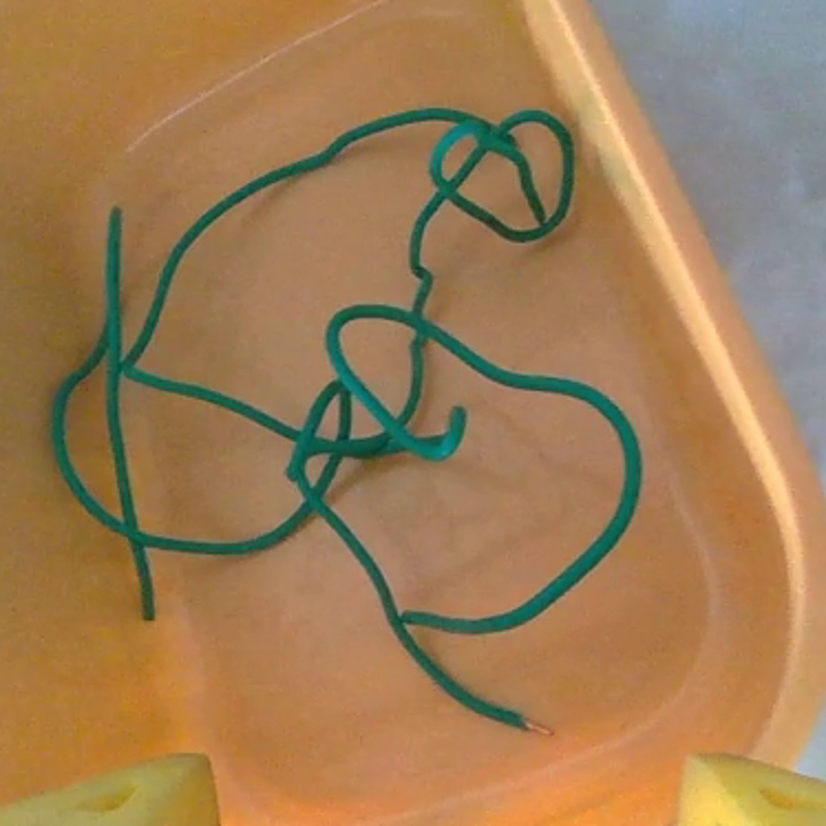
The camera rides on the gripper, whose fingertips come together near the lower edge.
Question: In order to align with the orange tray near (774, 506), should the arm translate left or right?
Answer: The answer is right.

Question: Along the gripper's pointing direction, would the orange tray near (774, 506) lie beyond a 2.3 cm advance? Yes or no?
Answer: yes

